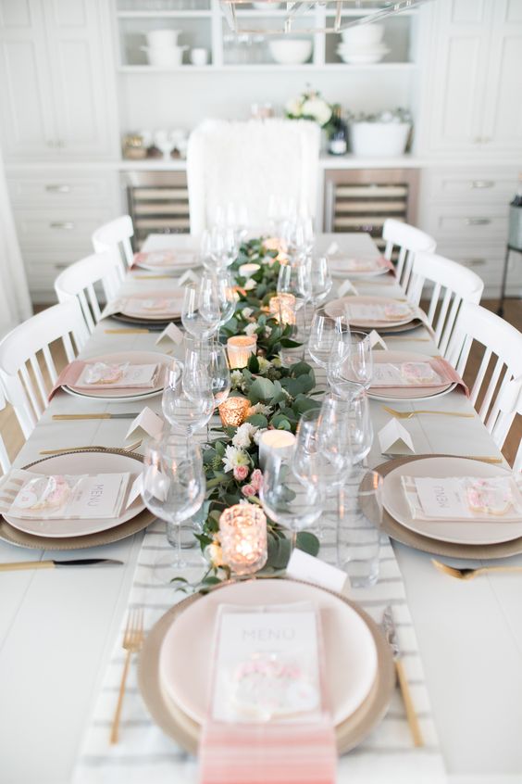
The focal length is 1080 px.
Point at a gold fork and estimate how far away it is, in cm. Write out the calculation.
Pixel: (130, 648)
Edges: (112, 742), (138, 609)
Size in pixels = sqrt((138 - 112)^2 + (742 - 609)^2) = 136 px
Actual size ≈ 19.3 cm
Depth = focal length * actual size / size in pixels = 1080 * 19.3 / 136 = 153.3 cm
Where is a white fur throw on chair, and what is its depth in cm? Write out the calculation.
Pixel: (251, 168)
Edges: (188, 182), (318, 153)
Size in pixels = sqrt((318 - 188)^2 + (182 - 153)^2) = 133 px
Actual size ≈ 50.8 cm
Depth = focal length * actual size / size in pixels = 1080 * 50.8 / 133 = 412.5 cm
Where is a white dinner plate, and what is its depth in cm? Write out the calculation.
Pixel: (200, 641)
Edges: (161, 647), (374, 643)
Size in pixels = sqrt((374 - 161)^2 + (647 - 643)^2) = 213 px
Actual size ≈ 29.2 cm
Depth = focal length * actual size / size in pixels = 1080 * 29.2 / 213 = 148.1 cm
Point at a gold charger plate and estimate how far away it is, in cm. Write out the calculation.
Pixel: (192, 728)
Edges: (138, 680), (393, 688)
Size in pixels = sqrt((393 - 138)^2 + (688 - 680)^2) = 255 px
Actual size ≈ 33.4 cm
Depth = focal length * actual size / size in pixels = 1080 * 33.4 / 255 = 141.5 cm
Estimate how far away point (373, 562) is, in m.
1.656
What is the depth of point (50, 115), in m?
5.223
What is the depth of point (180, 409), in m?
1.994
